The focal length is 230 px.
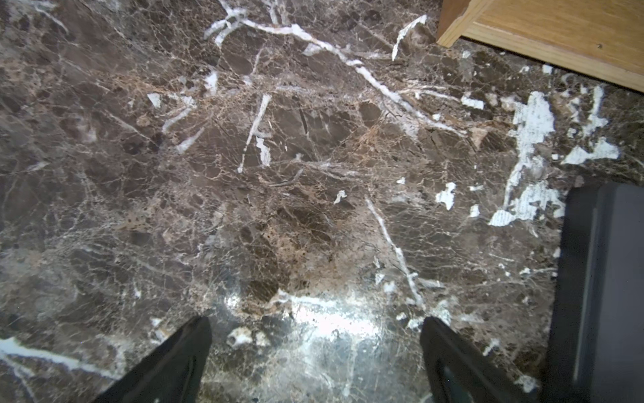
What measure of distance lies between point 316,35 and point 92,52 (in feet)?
0.506

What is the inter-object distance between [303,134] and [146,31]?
12.7 cm

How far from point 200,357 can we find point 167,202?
10.3cm

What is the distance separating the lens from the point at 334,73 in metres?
0.164

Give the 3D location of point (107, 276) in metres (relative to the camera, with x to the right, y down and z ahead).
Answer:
(-0.138, 0.047, 0.150)

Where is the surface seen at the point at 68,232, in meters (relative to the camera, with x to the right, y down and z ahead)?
(-0.163, 0.020, 0.149)

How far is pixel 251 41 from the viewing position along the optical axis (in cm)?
16.0

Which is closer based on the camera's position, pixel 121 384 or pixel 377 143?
pixel 121 384

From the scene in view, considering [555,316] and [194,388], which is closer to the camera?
[194,388]

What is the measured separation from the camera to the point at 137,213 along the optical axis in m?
0.152

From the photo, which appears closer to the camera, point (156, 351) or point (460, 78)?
point (156, 351)

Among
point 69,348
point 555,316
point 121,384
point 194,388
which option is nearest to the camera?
point 121,384

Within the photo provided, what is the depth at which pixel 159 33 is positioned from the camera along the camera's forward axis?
15.6 centimetres

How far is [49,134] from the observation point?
0.150 m

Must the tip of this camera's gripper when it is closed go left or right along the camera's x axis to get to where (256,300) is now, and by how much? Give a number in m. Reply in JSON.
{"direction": "left", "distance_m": 0.040}

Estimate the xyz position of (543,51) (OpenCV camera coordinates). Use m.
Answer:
(0.159, -0.097, 0.156)

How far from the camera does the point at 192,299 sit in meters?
0.153

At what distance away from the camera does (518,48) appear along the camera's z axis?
0.159 meters

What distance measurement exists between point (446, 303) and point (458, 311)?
0.40 inches

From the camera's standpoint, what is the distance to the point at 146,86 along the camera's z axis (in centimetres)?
15.5

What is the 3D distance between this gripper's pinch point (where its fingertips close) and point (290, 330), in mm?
72

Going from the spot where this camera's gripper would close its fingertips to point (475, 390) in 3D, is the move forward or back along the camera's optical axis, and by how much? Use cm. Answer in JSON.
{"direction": "back", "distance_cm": 2.8}

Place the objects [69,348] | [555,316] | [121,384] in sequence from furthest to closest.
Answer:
[555,316]
[69,348]
[121,384]

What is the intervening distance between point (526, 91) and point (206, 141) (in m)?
0.243

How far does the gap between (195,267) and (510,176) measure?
0.238 m

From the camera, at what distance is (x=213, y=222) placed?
0.155m

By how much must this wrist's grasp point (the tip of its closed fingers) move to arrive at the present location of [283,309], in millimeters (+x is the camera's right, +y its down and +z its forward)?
(-21, 20, 61)
